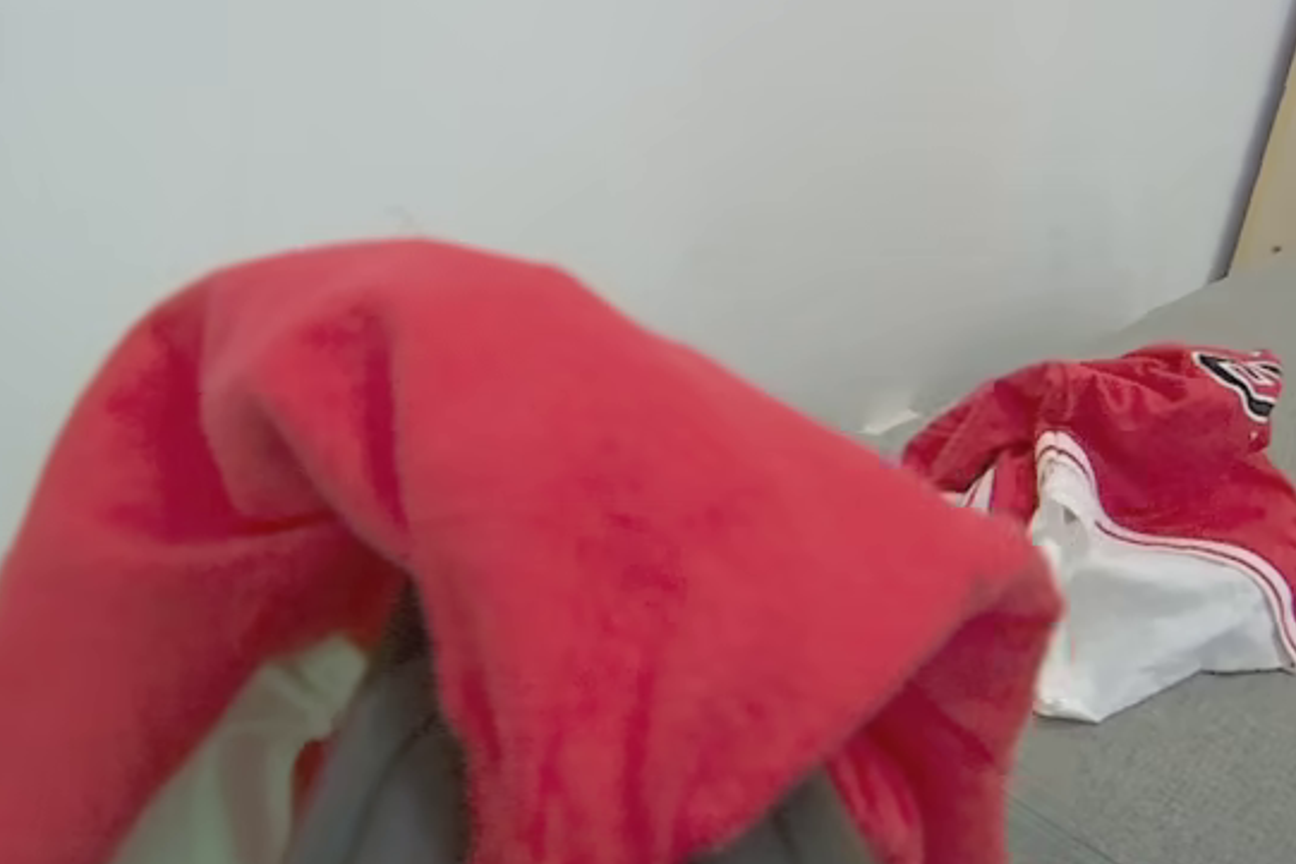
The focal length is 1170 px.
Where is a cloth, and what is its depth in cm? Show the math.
Position in the image: (1103, 451)
Opposite edges: (1078, 362), (1162, 689)
Apparent span = √((1162 − 1078)² + (689 − 362)²) = 338 px
Physical span ≈ 14.6 cm
Distance from the camera = focal length × physical span ÷ apparent span = 1170 × 14.6 ÷ 338 = 50.5 cm
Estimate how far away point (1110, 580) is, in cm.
49.7
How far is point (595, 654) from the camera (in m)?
0.074
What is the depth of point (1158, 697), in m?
0.496
